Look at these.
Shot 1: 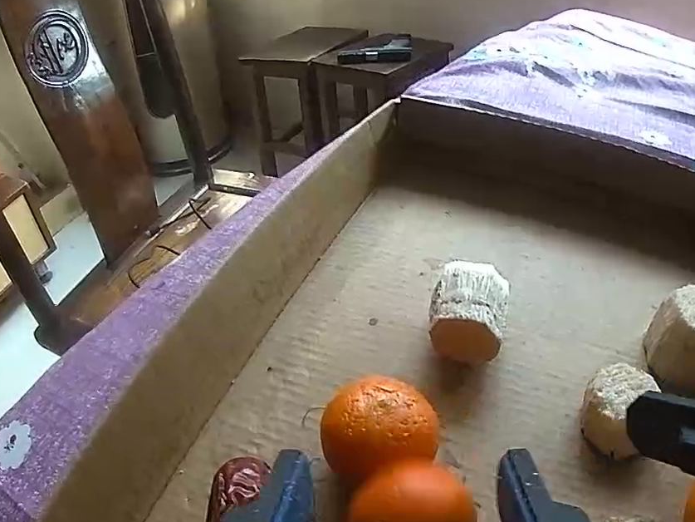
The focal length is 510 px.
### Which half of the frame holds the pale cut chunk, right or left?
Right.

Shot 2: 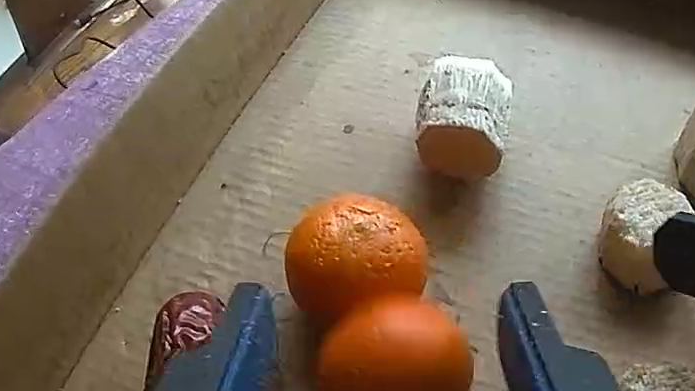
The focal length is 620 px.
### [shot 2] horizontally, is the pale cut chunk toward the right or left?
Right.

